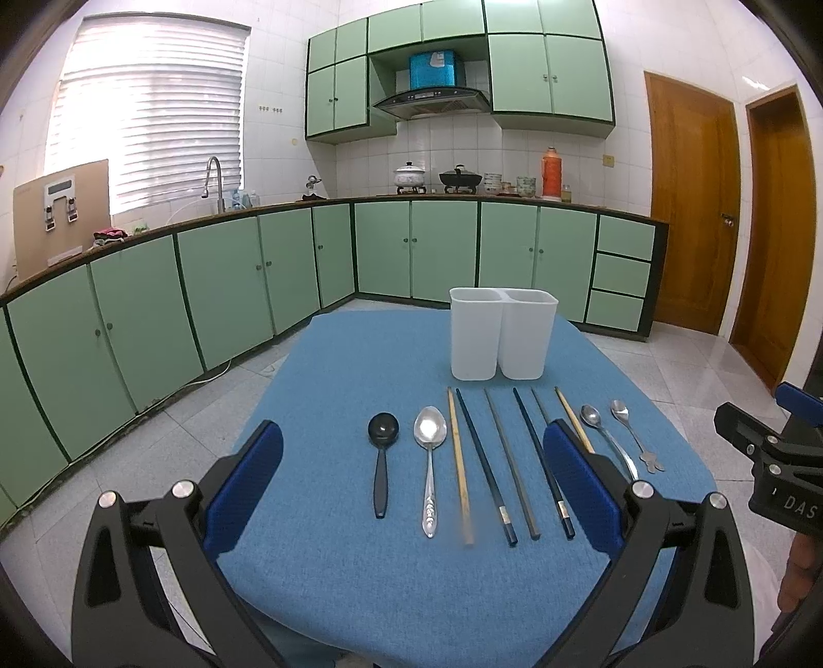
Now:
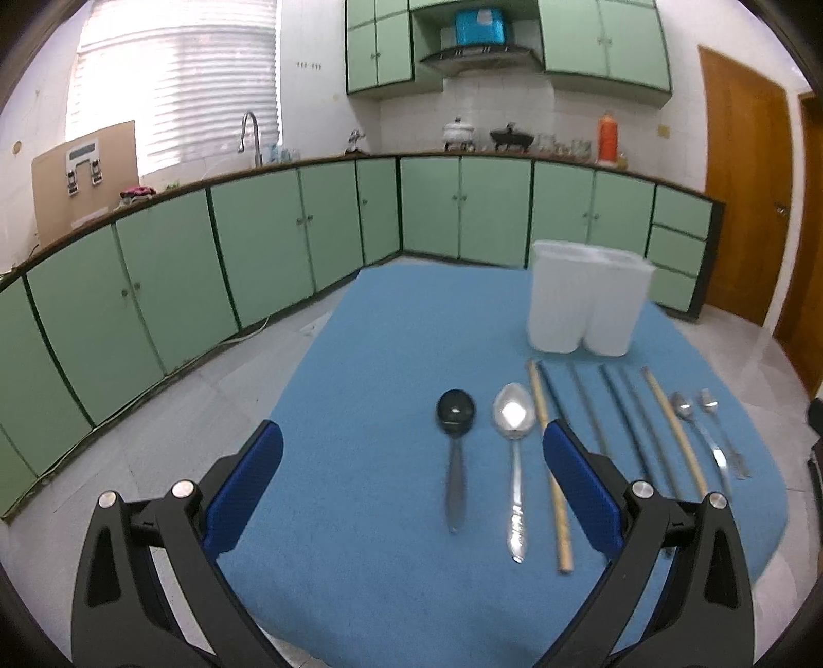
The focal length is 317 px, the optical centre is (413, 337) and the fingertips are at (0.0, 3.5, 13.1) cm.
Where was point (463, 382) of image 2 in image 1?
[390, 406]
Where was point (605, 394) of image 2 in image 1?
[516, 411]
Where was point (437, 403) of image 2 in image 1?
[368, 423]
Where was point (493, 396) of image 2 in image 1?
[414, 417]
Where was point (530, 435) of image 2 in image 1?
[443, 445]
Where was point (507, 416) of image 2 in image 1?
[424, 432]
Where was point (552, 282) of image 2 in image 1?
[465, 322]
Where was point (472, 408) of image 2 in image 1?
[396, 426]
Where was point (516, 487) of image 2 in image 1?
[429, 484]
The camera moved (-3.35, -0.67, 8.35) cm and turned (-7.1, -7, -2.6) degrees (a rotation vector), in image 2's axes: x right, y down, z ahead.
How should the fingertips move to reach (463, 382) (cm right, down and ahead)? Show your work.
Same point in image 1: (390, 406)
Lens distortion: small
Corrected for the turn = (390, 406) rotated by (7.1, 7, 2.6) degrees = (427, 365)
Disparity in x = 427 − 463 = -36 px
Pixels from centre = 427 − 413 = 14 px
Depth = (focal length × move right − pixels from centre × move ahead) / disparity = (317 × (-3.35) − 14 × 8.35) / (-36) = (-1061.95 − 116.9) / (-36) = -1178.85 / (-36) = 32.7 cm
Right of the camera = (x − centre x) × depth / focal length = (463 − 413) × 32.7 / 317 = 5.2 cm
Down from the camera = (y − centre y) × depth / focal length = (382 − 337) × 32.7 / 317 = 4.6 cm
Offset = (right, down, depth) − fingertips = (5.2, 4.6, 32.7) − (0.0, 3.5, 13.1) = (5.2, 1.1, 19.6) cm
Would closing now pinch that exact spot? no
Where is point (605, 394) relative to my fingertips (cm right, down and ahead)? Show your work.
Same point in image 1: (516, 411)
Lens distortion: too large to triangulate
Depth by eye ≈ 29.5 cm
Right of the camera ≈ 20.8 cm
Down from the camera ≈ 6.2 cm
Offset = (right, down, depth) − fingertips = (20.8, 6.2, 29.5) − (0.0, 3.5, 13.1) = (20.8, 2.7, 16.4) cm
Would closing now pinch that exact spot? no
